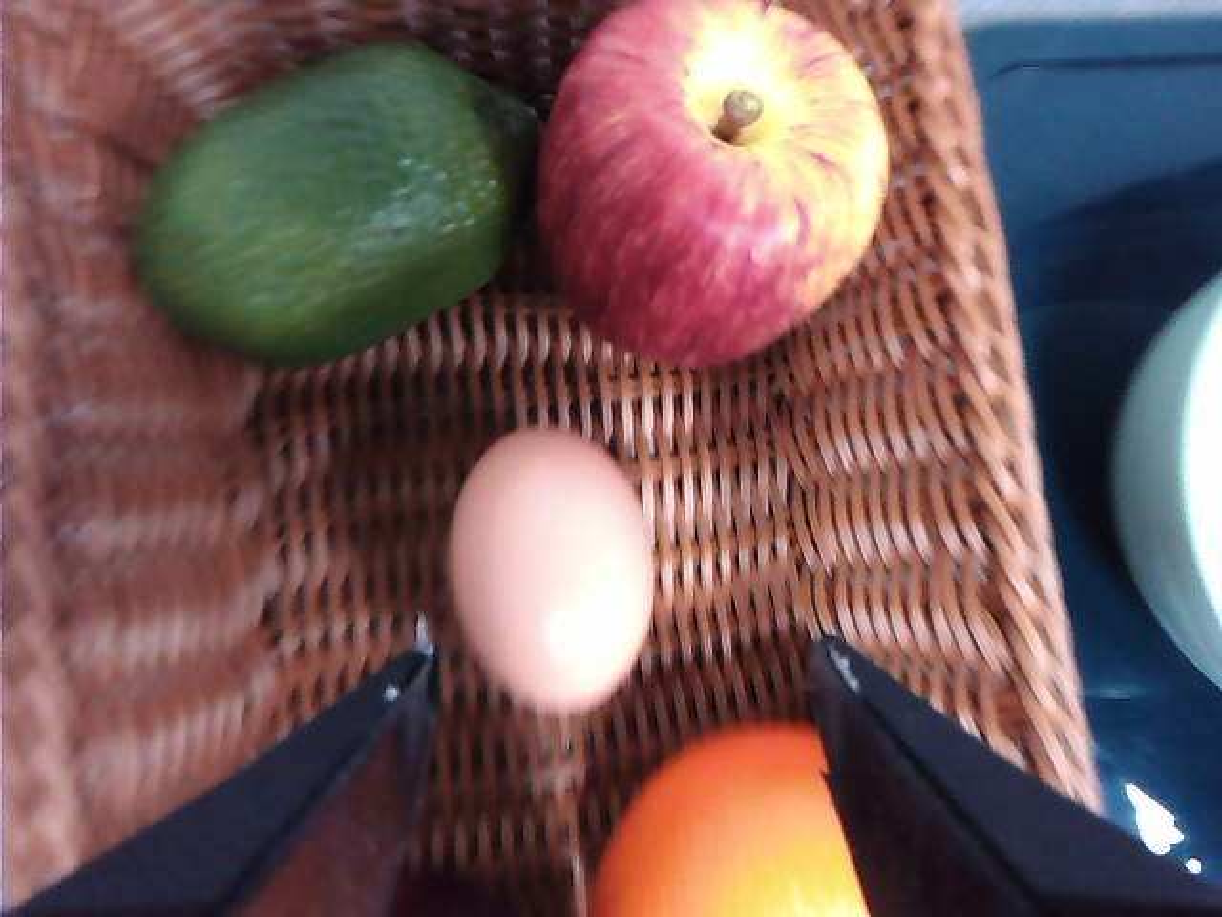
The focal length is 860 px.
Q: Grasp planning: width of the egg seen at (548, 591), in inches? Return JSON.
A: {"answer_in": 1.7}
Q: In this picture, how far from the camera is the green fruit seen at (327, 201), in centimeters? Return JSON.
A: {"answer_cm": 15.9}
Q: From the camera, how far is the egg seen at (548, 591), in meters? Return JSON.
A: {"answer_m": 0.176}
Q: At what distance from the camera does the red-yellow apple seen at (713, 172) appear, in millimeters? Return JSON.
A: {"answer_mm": 155}
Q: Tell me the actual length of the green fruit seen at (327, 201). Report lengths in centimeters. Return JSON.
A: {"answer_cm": 8.5}
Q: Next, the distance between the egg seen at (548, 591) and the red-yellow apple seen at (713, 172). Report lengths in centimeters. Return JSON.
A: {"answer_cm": 8.7}
